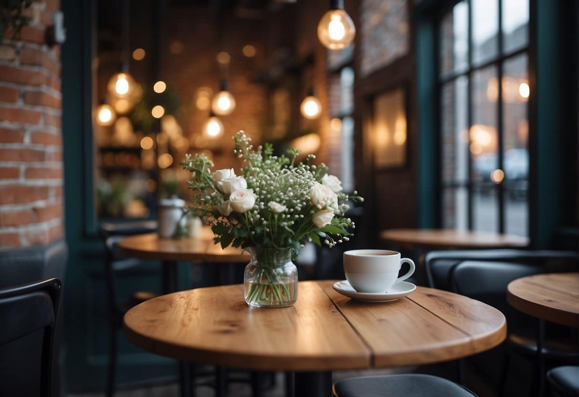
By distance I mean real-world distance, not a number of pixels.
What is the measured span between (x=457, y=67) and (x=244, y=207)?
313cm

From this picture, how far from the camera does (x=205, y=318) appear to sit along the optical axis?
3.80 feet

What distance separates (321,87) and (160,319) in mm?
5460

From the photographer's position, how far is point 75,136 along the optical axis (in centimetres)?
314

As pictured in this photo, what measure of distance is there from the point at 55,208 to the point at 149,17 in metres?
6.72

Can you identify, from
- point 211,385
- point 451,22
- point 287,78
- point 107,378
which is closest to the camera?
point 211,385

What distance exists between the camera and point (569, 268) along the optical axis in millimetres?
2158

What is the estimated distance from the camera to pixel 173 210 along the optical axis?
259 centimetres

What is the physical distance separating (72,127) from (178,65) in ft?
19.0

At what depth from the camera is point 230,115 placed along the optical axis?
855cm

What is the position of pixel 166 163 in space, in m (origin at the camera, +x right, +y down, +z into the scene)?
(-1.92, -0.54, 8.36)

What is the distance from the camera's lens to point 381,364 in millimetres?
903

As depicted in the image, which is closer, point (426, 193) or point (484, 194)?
point (484, 194)

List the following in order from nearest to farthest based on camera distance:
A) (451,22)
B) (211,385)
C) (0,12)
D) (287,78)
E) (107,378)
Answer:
(0,12) → (211,385) → (107,378) → (451,22) → (287,78)

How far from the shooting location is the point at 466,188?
376 centimetres

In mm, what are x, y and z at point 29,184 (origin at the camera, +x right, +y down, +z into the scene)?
(-1060, -55, 2189)

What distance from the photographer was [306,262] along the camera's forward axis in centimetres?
360

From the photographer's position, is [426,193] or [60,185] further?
[426,193]

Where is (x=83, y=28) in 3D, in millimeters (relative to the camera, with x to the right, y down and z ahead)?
(-1196, -987, 3125)

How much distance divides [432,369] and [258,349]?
2452mm

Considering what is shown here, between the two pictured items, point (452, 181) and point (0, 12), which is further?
point (452, 181)

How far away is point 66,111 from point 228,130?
5.43 metres

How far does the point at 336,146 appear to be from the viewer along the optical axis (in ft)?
20.0
